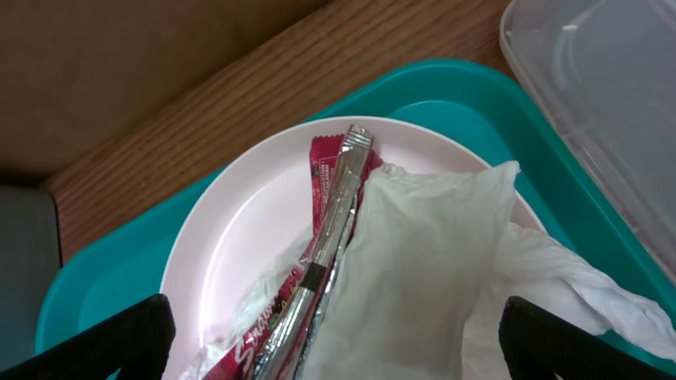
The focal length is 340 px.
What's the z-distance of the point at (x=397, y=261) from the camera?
14.2 centimetres.

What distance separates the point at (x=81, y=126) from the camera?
23.4 centimetres, roughly.

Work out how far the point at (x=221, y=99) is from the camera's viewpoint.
Depth: 23.1 centimetres.

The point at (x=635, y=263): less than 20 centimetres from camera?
Yes

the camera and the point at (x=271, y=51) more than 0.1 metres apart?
Yes

